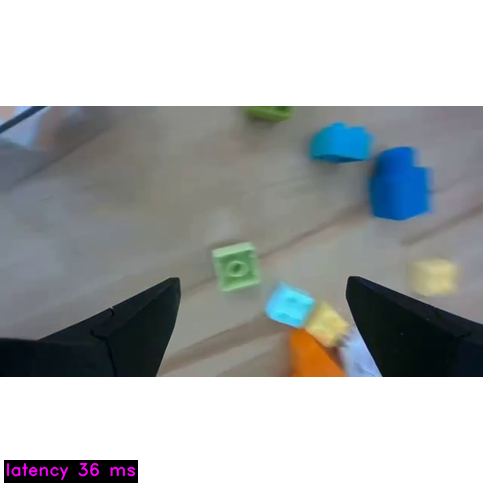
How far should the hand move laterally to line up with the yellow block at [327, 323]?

69 mm to the right

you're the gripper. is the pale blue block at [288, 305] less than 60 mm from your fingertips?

no

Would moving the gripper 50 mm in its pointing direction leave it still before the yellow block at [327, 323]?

yes

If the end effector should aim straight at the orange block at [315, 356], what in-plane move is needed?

56 mm to the right, then 119 mm down

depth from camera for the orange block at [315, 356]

around 224 mm

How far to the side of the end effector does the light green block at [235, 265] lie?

17 mm to the left

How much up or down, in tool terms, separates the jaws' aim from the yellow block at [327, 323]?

95 mm down

